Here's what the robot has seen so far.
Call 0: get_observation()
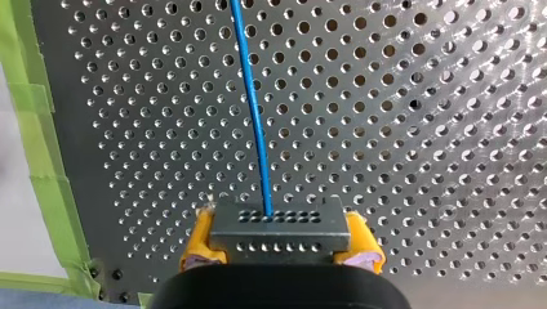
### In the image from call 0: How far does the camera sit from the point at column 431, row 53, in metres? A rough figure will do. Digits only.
0.27

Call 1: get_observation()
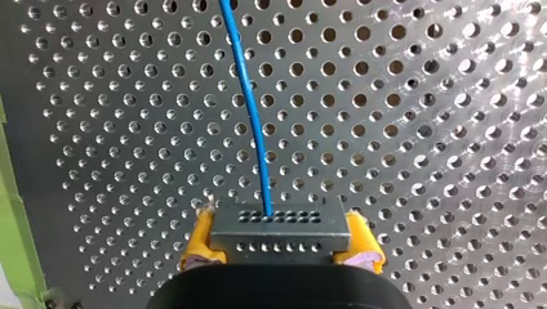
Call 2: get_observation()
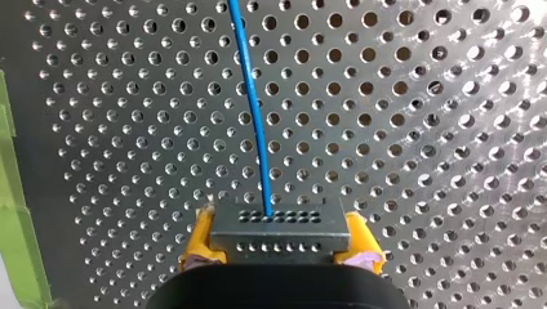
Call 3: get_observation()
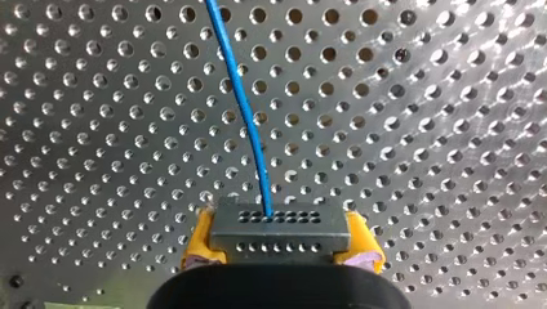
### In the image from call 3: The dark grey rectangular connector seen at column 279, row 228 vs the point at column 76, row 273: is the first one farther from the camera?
No.

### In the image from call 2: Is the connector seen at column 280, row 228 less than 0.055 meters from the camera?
No.

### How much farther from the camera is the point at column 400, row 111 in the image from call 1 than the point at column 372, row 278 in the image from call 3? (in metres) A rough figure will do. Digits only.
0.16

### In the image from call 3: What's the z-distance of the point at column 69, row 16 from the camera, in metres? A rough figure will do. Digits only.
0.23

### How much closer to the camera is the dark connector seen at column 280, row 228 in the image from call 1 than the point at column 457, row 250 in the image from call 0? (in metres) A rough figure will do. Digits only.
0.22

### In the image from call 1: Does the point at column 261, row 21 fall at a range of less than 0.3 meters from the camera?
Yes.

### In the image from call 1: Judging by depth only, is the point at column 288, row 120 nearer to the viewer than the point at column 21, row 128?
Yes.

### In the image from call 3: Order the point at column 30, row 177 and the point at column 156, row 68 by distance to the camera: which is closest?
point at column 156, row 68

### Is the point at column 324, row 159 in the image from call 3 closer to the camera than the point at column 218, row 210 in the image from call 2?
No.

